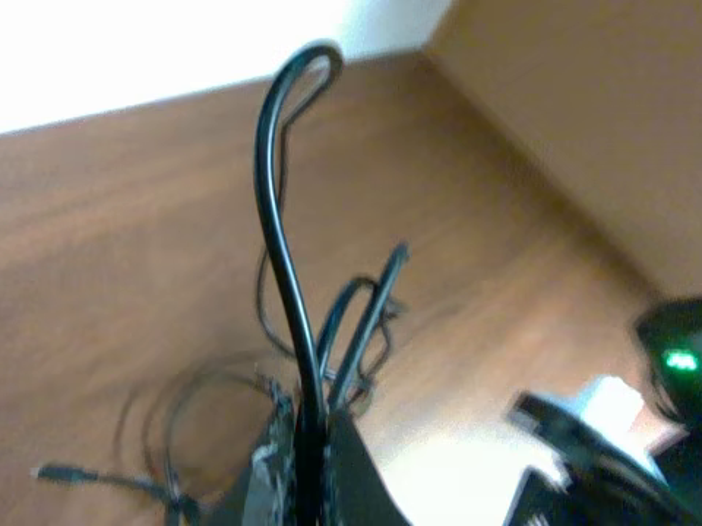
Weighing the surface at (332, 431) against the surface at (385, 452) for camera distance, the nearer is the surface at (332, 431).
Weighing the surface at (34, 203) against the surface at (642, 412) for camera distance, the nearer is the surface at (34, 203).
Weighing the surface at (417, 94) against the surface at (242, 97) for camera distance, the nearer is the surface at (242, 97).
